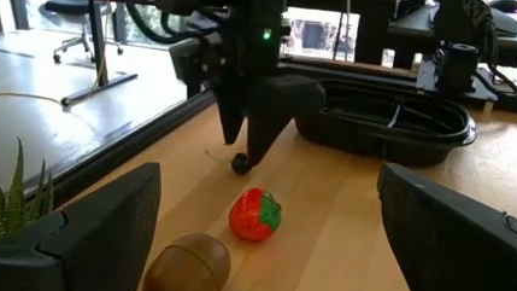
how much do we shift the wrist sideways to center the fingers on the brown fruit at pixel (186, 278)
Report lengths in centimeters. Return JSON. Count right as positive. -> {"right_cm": -4.3}
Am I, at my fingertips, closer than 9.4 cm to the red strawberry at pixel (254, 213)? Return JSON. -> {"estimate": false}
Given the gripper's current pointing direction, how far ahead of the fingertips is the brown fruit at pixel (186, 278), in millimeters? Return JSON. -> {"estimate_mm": 105}
